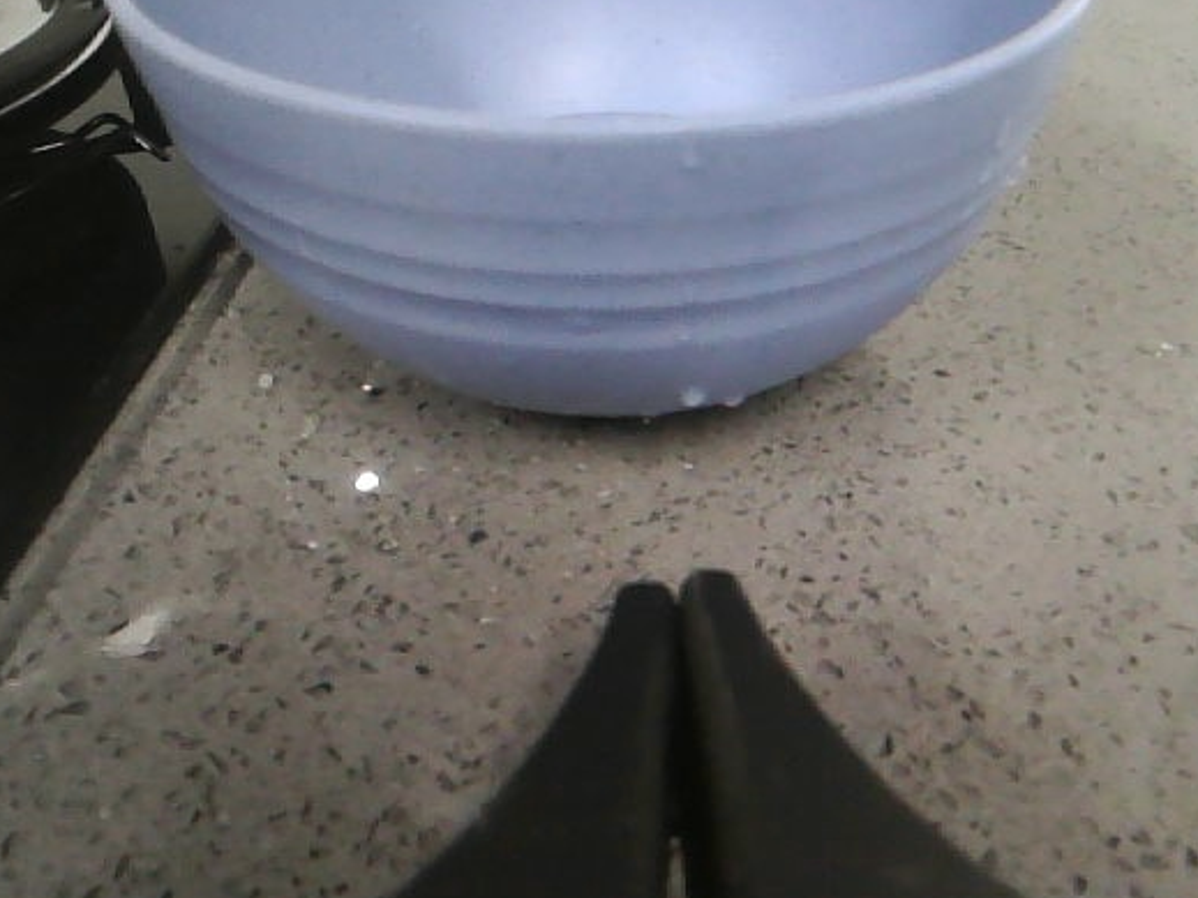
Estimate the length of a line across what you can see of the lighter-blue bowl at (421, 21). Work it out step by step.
Real size ≈ 11.4 cm
Edge pixels: (169, 120), (1037, 120)
Size in the image = 1037 - 169 = 868 px
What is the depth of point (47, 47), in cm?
29.5
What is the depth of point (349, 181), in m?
0.131
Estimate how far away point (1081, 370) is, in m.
0.212
